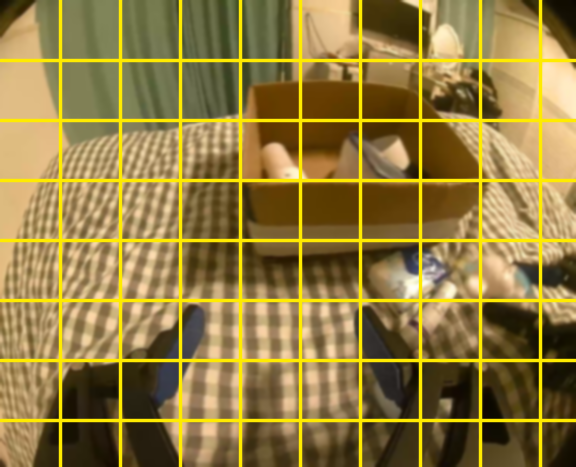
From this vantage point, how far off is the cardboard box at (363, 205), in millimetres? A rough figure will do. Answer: approximately 160 millimeters
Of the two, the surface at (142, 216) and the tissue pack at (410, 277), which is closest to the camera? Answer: the tissue pack at (410, 277)
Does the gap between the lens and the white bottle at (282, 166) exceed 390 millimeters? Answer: nope
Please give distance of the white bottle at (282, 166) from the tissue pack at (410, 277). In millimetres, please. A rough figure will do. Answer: approximately 178 millimeters
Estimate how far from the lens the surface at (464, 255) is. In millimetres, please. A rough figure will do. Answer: approximately 210 millimeters
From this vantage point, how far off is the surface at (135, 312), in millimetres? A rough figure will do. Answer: approximately 159 millimeters
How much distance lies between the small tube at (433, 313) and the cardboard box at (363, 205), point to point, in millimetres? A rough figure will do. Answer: approximately 127 millimeters
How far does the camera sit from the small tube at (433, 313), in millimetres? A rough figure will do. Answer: approximately 179 millimeters
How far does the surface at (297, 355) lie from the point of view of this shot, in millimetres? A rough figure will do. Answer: approximately 165 millimeters
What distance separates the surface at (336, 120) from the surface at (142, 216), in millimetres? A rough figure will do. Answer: approximately 282 millimeters
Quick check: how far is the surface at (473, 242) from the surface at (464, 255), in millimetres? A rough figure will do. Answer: approximately 22 millimeters
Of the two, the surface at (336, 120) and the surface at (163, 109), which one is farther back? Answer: the surface at (163, 109)
